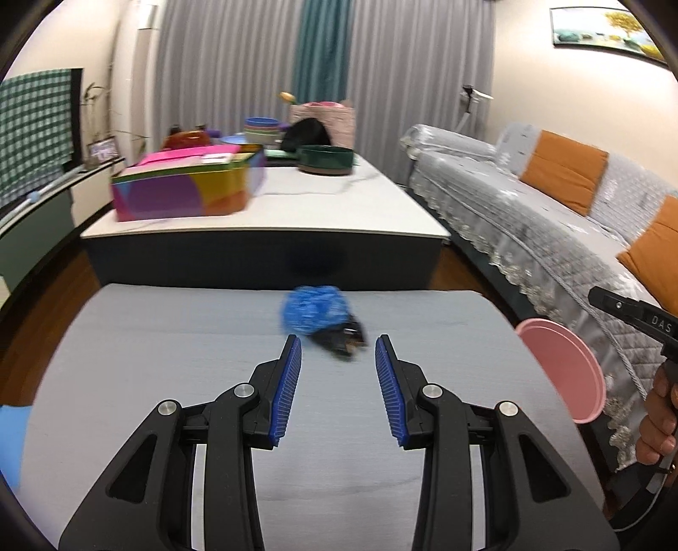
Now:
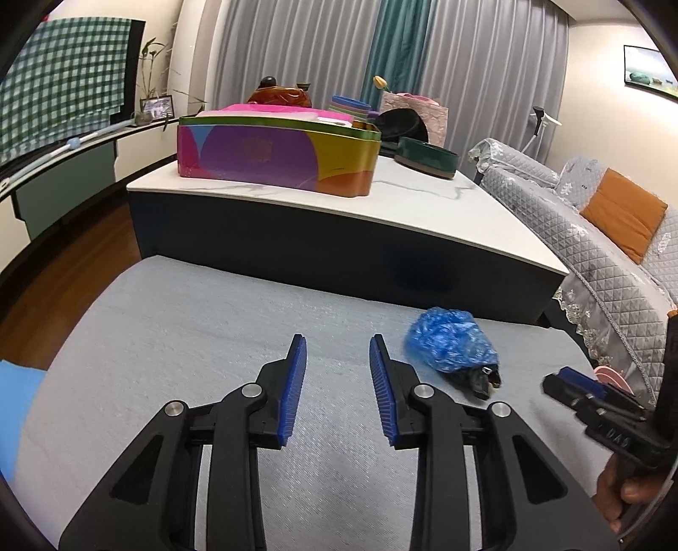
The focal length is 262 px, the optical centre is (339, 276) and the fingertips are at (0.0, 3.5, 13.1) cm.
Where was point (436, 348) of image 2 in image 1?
[299, 317]
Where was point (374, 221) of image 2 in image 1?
[248, 229]
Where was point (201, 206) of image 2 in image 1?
[133, 241]
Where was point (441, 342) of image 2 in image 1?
[303, 312]
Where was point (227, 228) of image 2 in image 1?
[152, 254]
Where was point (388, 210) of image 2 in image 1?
[263, 217]
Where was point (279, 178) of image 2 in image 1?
[179, 210]
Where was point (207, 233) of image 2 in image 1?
[141, 260]
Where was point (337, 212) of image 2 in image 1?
[219, 229]
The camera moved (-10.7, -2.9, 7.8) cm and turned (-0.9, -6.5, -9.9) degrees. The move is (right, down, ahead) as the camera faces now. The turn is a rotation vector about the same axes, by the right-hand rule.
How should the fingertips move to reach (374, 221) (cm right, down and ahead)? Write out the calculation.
In image 1: (248, 229)
Lens distortion: too large to triangulate
Estimated depth ≈ 24.1 cm
Right of the camera ≈ 3.3 cm
Down from the camera ≈ -5.2 cm
Offset = (right, down, depth) - fingertips = (3.3, -5.2, 24.1) - (0.0, 3.5, 13.1) = (3.3, -8.7, 11.0) cm
If I closed now, would that point be between the fingertips? no
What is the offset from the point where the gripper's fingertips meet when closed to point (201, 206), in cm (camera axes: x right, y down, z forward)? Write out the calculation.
In image 1: (133, 241)
Lens distortion: too large to triangulate
Estimated depth ≈ 24.1 cm
Right of the camera ≈ -14.5 cm
Down from the camera ≈ -7.4 cm
Offset = (right, down, depth) - fingertips = (-14.5, -7.4, 24.1) - (0.0, 3.5, 13.1) = (-14.5, -10.9, 11.0) cm
If I closed now, would that point be between the fingertips? no
